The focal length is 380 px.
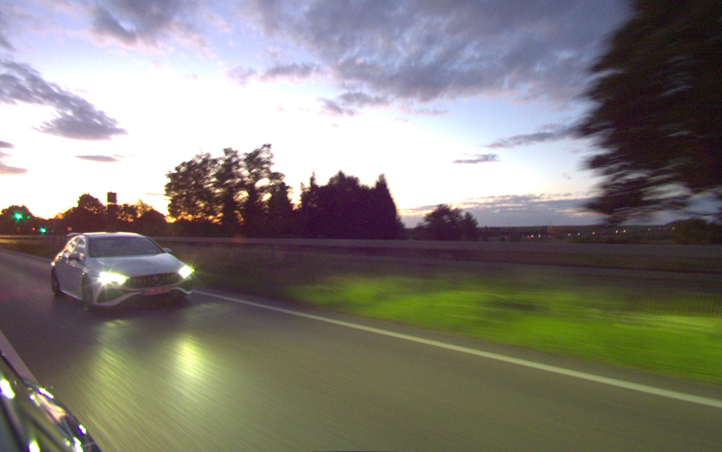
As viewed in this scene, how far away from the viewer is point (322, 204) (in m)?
37.6

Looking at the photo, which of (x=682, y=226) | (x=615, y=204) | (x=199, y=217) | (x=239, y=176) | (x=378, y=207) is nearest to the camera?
(x=615, y=204)

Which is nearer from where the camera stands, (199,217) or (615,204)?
(615,204)

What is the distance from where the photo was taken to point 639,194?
16218mm

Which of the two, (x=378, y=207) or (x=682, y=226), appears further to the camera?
(x=682, y=226)

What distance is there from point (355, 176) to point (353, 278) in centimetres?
2977

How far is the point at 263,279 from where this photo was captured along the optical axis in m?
9.09

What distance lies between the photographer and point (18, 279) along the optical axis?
40.5 ft

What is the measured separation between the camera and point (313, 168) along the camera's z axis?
41.9 metres

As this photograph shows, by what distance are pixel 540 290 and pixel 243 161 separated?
33521 mm

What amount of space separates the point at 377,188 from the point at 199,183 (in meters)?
20.0

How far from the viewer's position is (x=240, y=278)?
9.58 metres

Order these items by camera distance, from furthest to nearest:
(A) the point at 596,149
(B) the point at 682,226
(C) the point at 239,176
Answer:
(B) the point at 682,226 > (C) the point at 239,176 > (A) the point at 596,149

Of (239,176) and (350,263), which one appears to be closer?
(350,263)

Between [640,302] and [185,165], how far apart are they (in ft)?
142

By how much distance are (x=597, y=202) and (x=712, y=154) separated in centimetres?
490

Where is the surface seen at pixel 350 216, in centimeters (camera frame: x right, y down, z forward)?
(-44, -81, 3545)

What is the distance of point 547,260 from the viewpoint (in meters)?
7.18

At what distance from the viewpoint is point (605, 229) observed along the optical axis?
18.7 meters

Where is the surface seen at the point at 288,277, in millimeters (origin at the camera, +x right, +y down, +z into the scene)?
(-1585, 1215, 8877)

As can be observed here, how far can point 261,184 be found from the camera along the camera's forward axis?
37308mm

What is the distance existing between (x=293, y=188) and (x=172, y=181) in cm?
1780

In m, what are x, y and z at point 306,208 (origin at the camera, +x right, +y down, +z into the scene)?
(-5.43, -1.76, 41.48)
